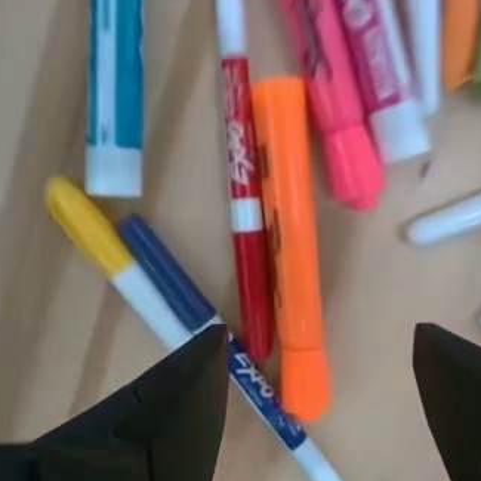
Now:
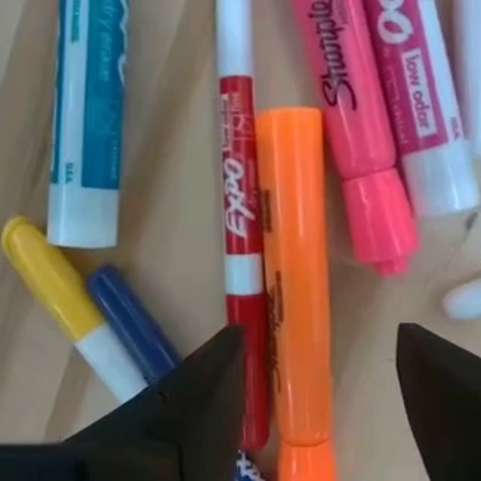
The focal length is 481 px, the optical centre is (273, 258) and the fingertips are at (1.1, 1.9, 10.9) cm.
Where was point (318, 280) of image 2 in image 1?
[308, 218]
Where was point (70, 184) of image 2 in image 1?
[104, 146]
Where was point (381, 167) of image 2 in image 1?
[352, 124]
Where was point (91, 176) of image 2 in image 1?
[121, 138]
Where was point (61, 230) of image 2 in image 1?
[97, 183]
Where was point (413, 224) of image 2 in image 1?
[380, 168]
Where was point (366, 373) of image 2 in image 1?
[351, 293]
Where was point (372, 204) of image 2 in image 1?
[346, 154]
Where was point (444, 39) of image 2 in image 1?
[397, 22]
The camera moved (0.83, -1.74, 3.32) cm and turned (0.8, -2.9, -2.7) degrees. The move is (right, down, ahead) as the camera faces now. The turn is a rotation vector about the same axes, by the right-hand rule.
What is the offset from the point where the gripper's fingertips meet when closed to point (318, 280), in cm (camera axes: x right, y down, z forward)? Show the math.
Same point in image 1: (308, 218)
Lens distortion: small
Without the rotation = (308, 218) rotated by (-0.8, 2.9, 2.7) degrees = (334, 227)
Parallax in y = 227 - 280 = -53 px
Pixels from centre = 227 - 258 = -31 px
Depth = (focal length × move down - pixels from centre × move ahead) / parallax = (481 × (-1.74) - (-31) × 3.32) / (-53) = (-836.94 - (-102.92)) / (-53) = -734.02 / (-53) = 13.8 cm
Right of the camera = (x - centre x) × depth / focal length = (318 - 273) × 13.8 / 481 = 1.3 cm
Down from the camera = (y - centre y) × depth / focal length = (280 - 258) × 13.8 / 481 = 0.6 cm
From the fingertips = (right, down, depth) - fingertips = (1.3, 0.6, 13.8) - (1.1, 1.9, 10.9) = (0.2, -1.3, 2.9) cm
Would closing now pinch that exact spot? no
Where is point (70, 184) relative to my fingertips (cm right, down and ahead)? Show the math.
Same point in image 1: (104, 146)
Lens distortion: small
Without the rotation = (104, 146) rotated by (-0.8, 2.9, 2.7) degrees = (137, 148)
Parallax in x = 137 - 70 = 67 px
Pixels from centre = 137 - 273 = -136 px
Depth = (focal length × move right - pixels from centre × move ahead) / parallax = (481 × 0.83 - (-136) × 3.32) / 67 = (399.23 - (-451.52)) / 67 = 850.75 / 67 = 12.7 cm
Right of the camera = (x - centre x) × depth / focal length = (70 - 273) × 12.7 / 481 = -5.4 cm
Down from the camera = (y - centre y) × depth / focal length = (184 - 258) × 12.7 / 481 = -2.0 cm
From the fingertips = (right, down, depth) - fingertips = (-5.4, -2.0, 12.7) - (1.1, 1.9, 10.9) = (-6.5, -3.9, 1.8) cm
Would closing now pinch that exact spot? no
